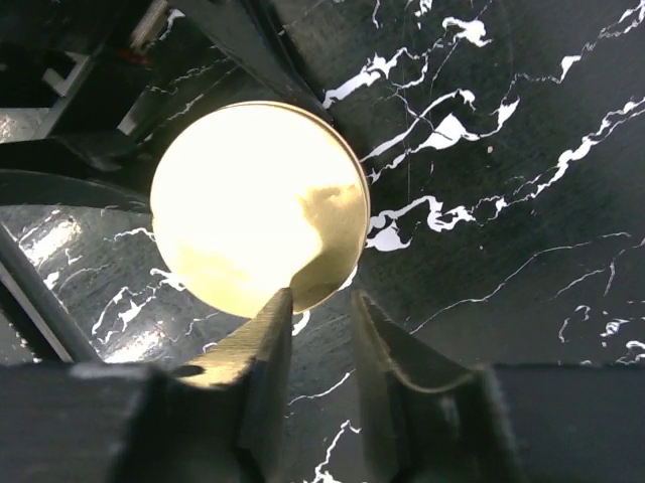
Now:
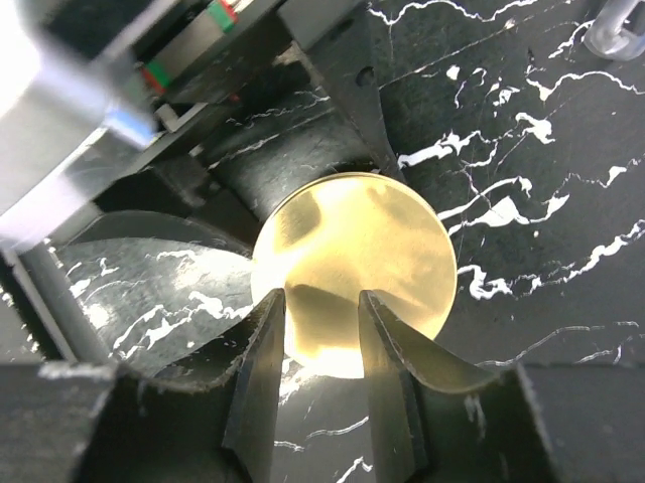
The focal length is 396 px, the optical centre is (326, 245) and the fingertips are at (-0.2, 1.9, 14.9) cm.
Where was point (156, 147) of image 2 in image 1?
[51, 116]
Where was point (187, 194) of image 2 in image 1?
[99, 161]
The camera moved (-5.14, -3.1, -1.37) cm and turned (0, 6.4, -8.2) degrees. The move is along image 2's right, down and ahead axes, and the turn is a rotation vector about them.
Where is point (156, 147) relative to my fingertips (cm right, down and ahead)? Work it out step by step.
In image 1: (51, 116)
Lens distortion: small
Without the rotation = (51, 116) rotated by (0, -6.4, 8.2) degrees = (4, 60)
Parallax in x = 4 - 156 = -152 px
Pixels from centre = 4 - 326 = -322 px
Depth = (focal length * move right - pixels from centre * move ahead) / parallax = (396 * (-5.14) - (-322) * (-1.37)) / (-152) = (-2035.44 - 441.14) / (-152) = -2476.58 / (-152) = 16.3 cm
Right of the camera = (x - centre x) * depth / focal length = (156 - 326) * 16.3 / 396 = -7.0 cm
Down from the camera = (y - centre y) * depth / focal length = (147 - 245) * 16.3 / 396 = -4.0 cm
Offset = (right, down, depth) - fingertips = (-7.0, -4.0, 16.3) - (-0.2, 1.9, 14.9) = (-6.8, -5.9, 1.4) cm
Is that point where the fingertips would close? no
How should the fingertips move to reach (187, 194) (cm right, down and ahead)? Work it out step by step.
In image 1: (99, 161)
Lens distortion: small
Without the rotation = (99, 161) rotated by (0, -6.4, 8.2) degrees = (52, 118)
Parallax in x = 52 - 187 = -135 px
Pixels from centre = 52 - 326 = -274 px
Depth = (focal length * move right - pixels from centre * move ahead) / parallax = (396 * (-5.14) - (-274) * (-1.37)) / (-135) = (-2035.44 - 375.38) / (-135) = -2410.82 / (-135) = 17.9 cm
Right of the camera = (x - centre x) * depth / focal length = (187 - 326) * 17.9 / 396 = -6.3 cm
Down from the camera = (y - centre y) * depth / focal length = (194 - 245) * 17.9 / 396 = -2.3 cm
Offset = (right, down, depth) - fingertips = (-6.3, -2.3, 17.9) - (-0.2, 1.9, 14.9) = (-6.1, -4.2, 3.0) cm
Is that point where the fingertips would close? no
